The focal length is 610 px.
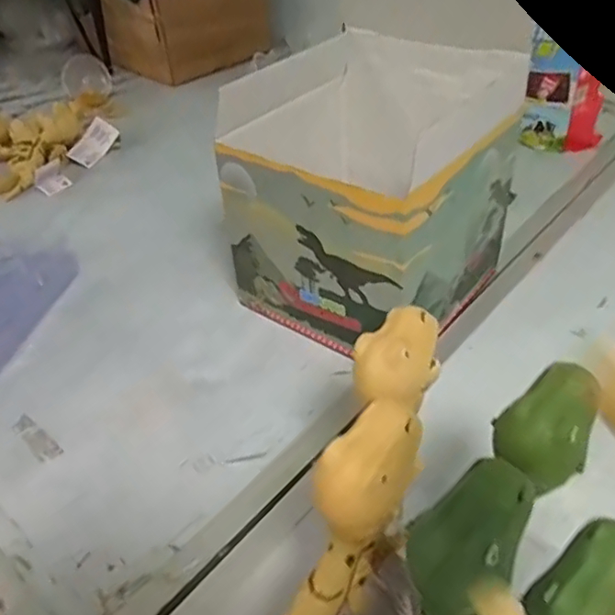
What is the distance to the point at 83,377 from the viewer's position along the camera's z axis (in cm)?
64.2

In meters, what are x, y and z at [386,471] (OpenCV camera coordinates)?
(0.041, 0.084, 0.315)

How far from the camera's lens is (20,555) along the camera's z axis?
19.61 inches

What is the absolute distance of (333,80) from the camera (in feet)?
2.310

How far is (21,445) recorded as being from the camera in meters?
0.584

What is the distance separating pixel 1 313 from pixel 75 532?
30.8cm

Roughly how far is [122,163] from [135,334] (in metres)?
0.489

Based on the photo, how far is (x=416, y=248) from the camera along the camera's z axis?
1.707 feet

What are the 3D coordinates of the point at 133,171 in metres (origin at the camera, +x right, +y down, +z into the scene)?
(-0.292, -0.229, 1.028)

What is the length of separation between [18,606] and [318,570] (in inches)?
10.11

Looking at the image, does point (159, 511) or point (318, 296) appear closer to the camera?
point (159, 511)

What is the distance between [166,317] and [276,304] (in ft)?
0.442

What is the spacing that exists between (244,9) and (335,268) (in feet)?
3.362

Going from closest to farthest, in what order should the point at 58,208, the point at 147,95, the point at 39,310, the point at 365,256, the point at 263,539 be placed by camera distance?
the point at 263,539 → the point at 365,256 → the point at 39,310 → the point at 58,208 → the point at 147,95

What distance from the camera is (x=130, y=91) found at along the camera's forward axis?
4.272 feet

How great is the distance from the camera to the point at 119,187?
3.264 ft

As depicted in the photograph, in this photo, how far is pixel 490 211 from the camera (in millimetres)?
632

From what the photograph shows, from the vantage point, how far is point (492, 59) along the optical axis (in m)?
0.596

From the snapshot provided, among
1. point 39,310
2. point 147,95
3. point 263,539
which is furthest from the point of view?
point 147,95

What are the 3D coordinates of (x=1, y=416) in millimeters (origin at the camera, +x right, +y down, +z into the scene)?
(-303, 108, 607)

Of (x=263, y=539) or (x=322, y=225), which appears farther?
(x=322, y=225)

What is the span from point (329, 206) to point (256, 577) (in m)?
0.305

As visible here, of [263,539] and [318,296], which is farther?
[318,296]
